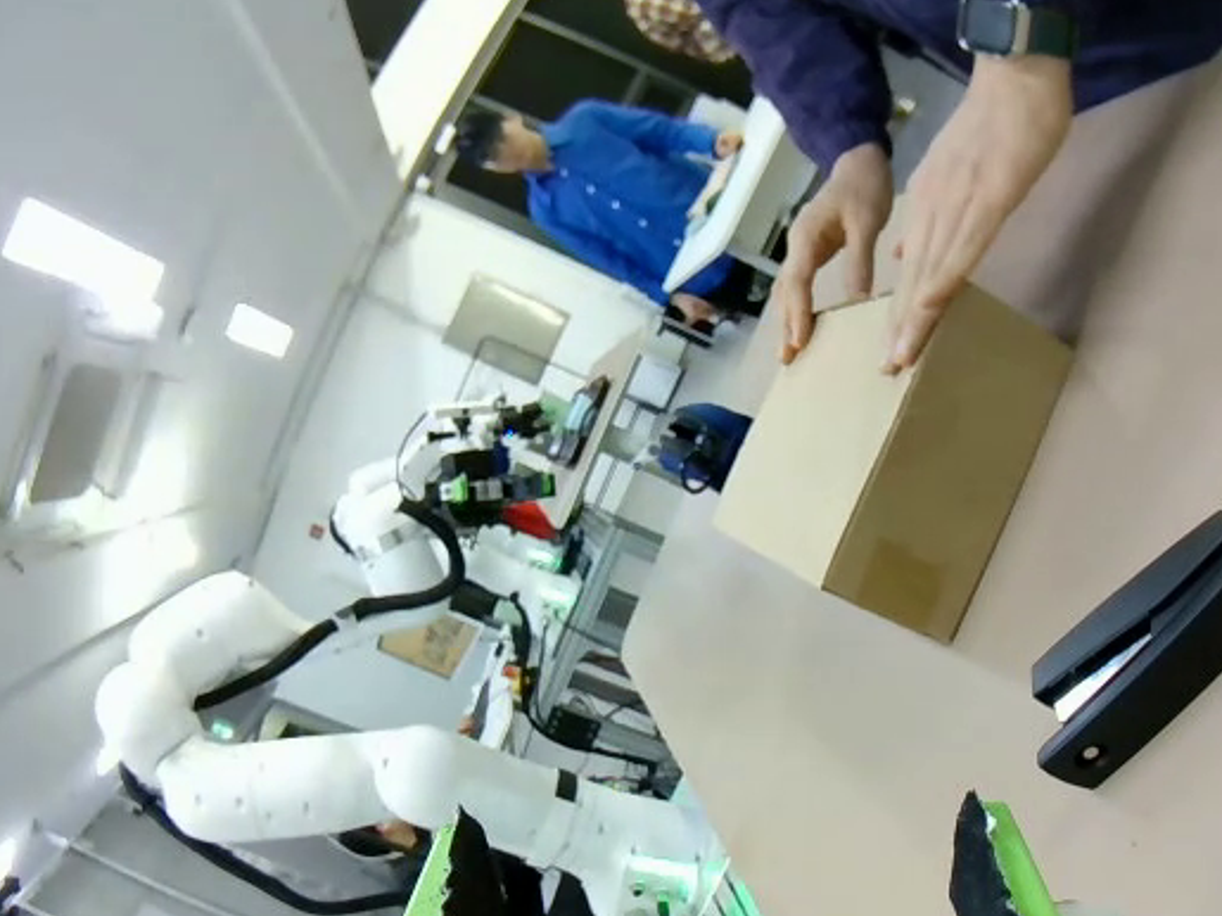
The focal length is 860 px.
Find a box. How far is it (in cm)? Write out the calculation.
Position in the image: (898, 459)
Edges: (825, 590), (966, 289)
Apparent size = √((966 − 825)² + (590 − 289)²) = 332 px
True size ≈ 17.7 cm
Distance from the camera = focal length × true size ÷ apparent size = 860 × 17.7 ÷ 332 = 45.8 cm
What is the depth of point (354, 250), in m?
5.213
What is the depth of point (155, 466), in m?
3.374
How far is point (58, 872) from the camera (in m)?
3.061
